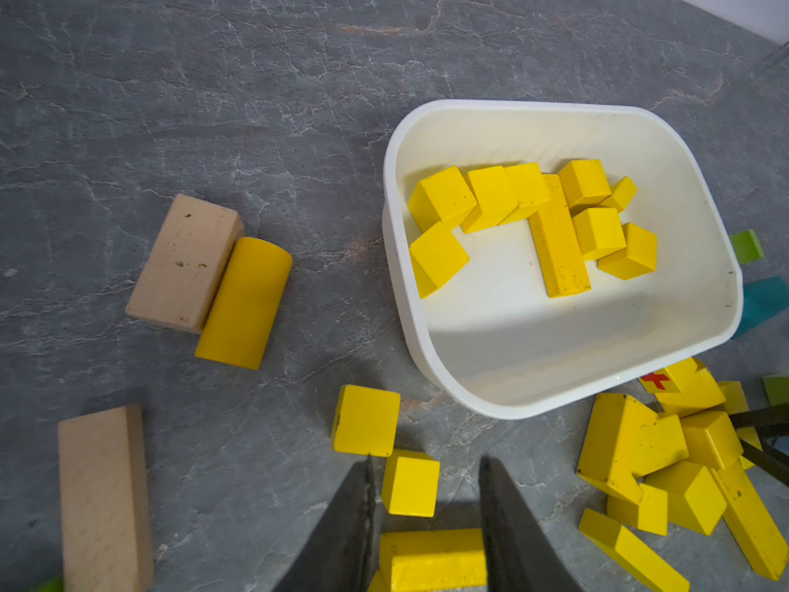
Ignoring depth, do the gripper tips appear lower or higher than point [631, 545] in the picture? higher
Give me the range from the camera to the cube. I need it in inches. 6.7
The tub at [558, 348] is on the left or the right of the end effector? right
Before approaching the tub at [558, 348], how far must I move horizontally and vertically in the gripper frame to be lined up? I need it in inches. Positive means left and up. [-4.1, -2.4]
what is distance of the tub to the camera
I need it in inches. 9.8
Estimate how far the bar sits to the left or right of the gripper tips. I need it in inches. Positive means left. -0.2
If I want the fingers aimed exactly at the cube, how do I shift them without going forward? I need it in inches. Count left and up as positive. [0.2, -3.0]
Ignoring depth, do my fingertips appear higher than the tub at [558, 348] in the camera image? no
